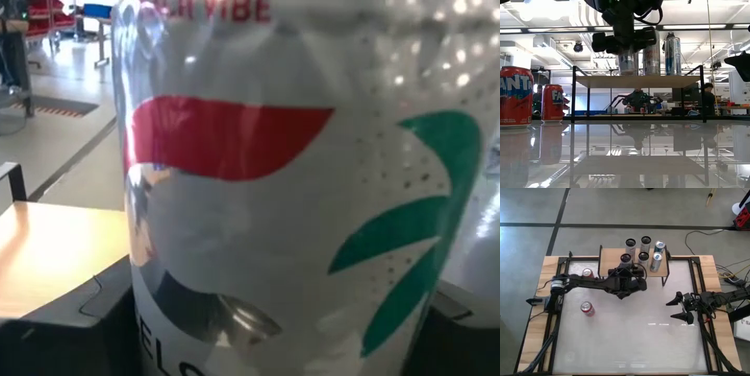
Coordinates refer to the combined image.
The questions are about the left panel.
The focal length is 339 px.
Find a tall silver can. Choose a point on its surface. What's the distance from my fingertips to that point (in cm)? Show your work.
Where the fingertips would meet: pixel (253, 250), depth ≈ 11.0 cm
Tall silver can: pixel (303, 188), depth ≈ 4.7 cm
Ahead = object depth − fingertip depth = 4.7 − 11.0 = -6.3 cm
Right of the fingertips ≈ 0.1 cm
Down from the fingertips ≈ -1.9 cm
Straight-line distance = √(ahead² + right² + down²) = √((-6.3)² + 0.1² + (-1.9)²) = 6.6 cm
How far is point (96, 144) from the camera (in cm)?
276.0
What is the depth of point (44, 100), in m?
3.355
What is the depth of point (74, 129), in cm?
295.5
